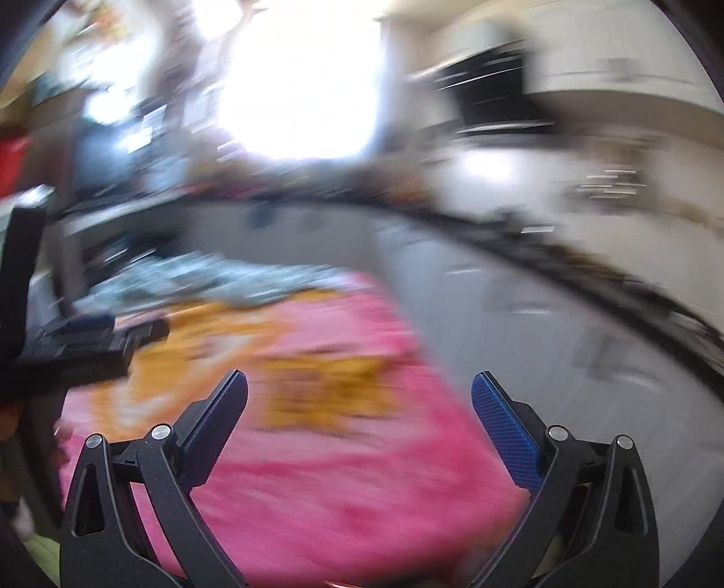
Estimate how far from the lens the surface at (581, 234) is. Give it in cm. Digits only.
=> 99.1
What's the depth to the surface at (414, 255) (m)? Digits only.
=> 1.481
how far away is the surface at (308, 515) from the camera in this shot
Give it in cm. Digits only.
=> 20.8
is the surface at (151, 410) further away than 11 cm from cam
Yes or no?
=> Yes.
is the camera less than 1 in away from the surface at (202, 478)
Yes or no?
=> No.
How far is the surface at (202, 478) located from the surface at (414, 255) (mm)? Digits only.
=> 1484
